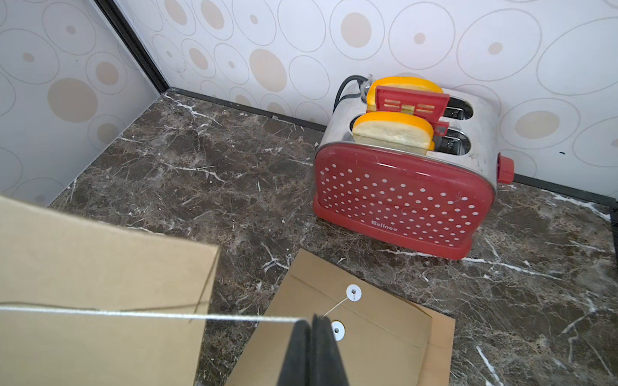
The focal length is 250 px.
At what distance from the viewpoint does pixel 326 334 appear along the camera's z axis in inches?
3.26

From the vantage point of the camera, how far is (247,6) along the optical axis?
506 millimetres

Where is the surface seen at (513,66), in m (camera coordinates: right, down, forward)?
(0.317, -0.183, 0.381)

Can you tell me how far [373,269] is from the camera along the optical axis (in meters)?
0.438

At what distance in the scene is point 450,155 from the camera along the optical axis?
0.298 meters

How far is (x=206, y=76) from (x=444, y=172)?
0.688 meters

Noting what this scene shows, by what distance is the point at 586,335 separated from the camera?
0.352m

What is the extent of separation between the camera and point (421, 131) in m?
0.288

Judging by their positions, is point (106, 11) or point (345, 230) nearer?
point (345, 230)

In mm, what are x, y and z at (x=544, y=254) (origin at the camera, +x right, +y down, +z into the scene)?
(391, 95, 412)

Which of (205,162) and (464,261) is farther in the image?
(205,162)

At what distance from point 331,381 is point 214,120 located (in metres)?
0.722

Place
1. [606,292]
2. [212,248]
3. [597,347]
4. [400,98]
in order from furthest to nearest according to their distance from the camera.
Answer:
[606,292]
[597,347]
[400,98]
[212,248]

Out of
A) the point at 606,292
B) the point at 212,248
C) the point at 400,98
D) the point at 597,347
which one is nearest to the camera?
the point at 212,248

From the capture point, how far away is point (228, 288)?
17.84 inches

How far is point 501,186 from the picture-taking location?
482 millimetres

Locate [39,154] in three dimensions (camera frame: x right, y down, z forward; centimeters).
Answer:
(-66.6, -9.0, 62.5)

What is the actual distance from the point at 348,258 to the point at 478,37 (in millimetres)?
387

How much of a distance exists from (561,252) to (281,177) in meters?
0.517

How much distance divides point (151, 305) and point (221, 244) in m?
0.414

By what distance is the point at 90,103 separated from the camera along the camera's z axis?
690 millimetres

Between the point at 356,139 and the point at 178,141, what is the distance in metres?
0.533

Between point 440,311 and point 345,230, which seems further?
point 345,230
